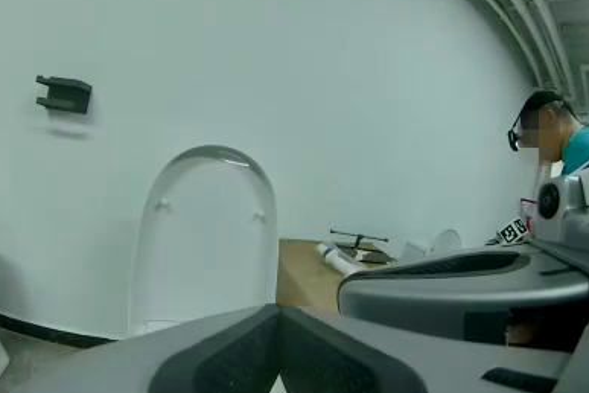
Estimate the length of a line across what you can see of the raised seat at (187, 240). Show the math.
Real size ≈ 37.0 cm
Opposite edges: (135, 239), (276, 244)
Size in the image = √((276 − 135)² + (244 − 239)²) = 141 px
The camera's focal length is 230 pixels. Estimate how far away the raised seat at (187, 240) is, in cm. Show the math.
Depth = focal length × real size ÷ size in the image = 230 × 37.0 ÷ 141 = 60.4 cm
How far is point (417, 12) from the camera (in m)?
1.00
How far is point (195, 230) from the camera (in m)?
0.58
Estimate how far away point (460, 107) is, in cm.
122.3
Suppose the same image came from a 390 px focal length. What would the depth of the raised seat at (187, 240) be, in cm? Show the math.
Depth = focal length × real size ÷ size in the image = 390 × 37.0 ÷ 141 = 102.3 cm
